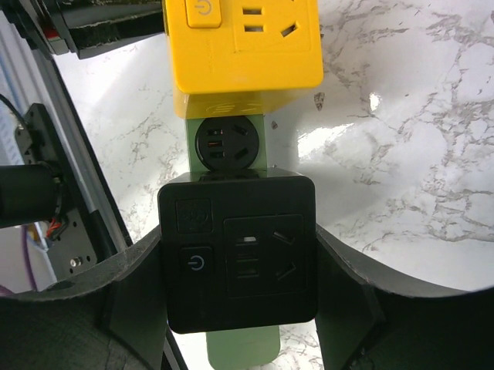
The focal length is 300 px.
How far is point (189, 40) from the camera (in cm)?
10.6
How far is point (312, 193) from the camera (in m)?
0.115
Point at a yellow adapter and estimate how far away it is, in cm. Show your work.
Position in the image: (248, 55)
Edges: (171, 59), (320, 49)
Size in pixels = sqrt((320 - 171)^2 + (59 - 49)^2) = 149 px
Physical size ≈ 5.5 cm
Distance = focal length * physical size / size in pixels = 300 * 5.5 / 149 = 11.1 cm
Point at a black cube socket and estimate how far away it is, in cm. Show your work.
Position in the image: (239, 229)
Edges: (162, 254), (315, 246)
Size in pixels = sqrt((315 - 162)^2 + (254 - 246)^2) = 153 px
Physical size ≈ 5.8 cm
Distance = focal length * physical size / size in pixels = 300 * 5.8 / 153 = 11.4 cm
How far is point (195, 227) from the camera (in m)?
0.112
